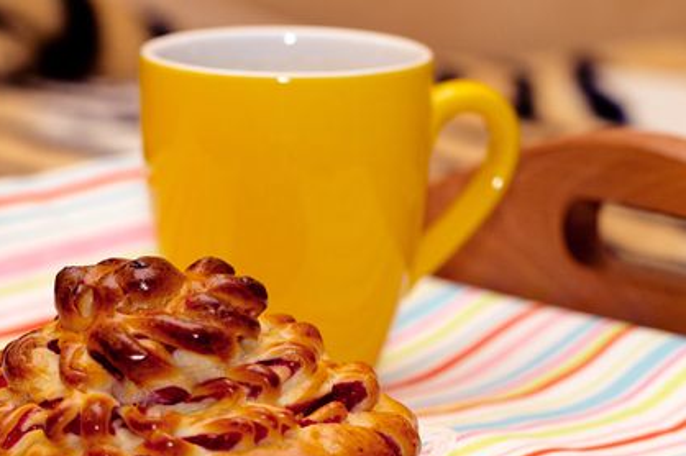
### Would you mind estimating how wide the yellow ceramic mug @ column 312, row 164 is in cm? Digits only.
10.6

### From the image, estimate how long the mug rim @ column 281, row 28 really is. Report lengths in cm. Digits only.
9.0

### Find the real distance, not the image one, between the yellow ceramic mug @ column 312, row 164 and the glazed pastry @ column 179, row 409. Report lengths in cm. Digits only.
11.8

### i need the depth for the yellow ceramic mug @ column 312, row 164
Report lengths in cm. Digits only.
63.2

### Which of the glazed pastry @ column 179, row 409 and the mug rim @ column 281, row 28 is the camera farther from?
mug rim

